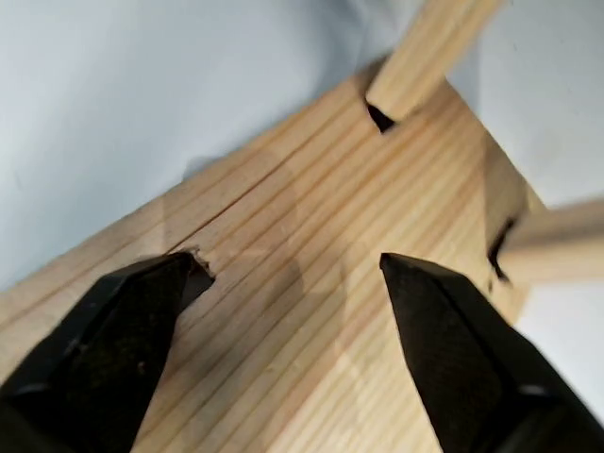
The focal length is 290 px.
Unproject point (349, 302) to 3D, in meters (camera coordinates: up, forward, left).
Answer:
(-0.026, 0.124, -0.023)

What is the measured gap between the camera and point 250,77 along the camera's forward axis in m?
0.140

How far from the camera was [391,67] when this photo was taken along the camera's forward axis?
0.418ft

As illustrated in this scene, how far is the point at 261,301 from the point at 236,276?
1.4cm

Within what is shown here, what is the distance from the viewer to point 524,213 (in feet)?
0.549

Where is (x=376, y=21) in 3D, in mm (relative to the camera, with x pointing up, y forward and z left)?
(144, 186, -52)

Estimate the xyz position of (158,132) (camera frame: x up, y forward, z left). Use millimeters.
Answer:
(45, 117, 56)

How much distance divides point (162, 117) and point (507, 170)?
0.624 feet

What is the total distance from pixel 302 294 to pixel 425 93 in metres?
0.107

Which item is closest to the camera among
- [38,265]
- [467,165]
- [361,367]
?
[38,265]

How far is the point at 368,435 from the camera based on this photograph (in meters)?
0.117

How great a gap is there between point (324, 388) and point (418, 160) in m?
0.119

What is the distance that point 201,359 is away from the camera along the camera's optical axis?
10.1 cm

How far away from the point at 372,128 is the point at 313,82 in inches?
1.66

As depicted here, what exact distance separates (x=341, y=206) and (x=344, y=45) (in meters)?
0.108

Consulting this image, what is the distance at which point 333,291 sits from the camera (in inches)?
4.81

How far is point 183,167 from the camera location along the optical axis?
117mm

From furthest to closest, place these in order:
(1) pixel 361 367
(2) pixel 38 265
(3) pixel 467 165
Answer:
1. (3) pixel 467 165
2. (1) pixel 361 367
3. (2) pixel 38 265

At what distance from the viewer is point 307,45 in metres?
0.159

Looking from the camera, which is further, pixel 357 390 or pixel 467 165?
pixel 467 165

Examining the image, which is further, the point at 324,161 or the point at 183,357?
the point at 324,161

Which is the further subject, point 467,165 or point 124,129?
point 467,165

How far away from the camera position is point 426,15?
0.358 feet
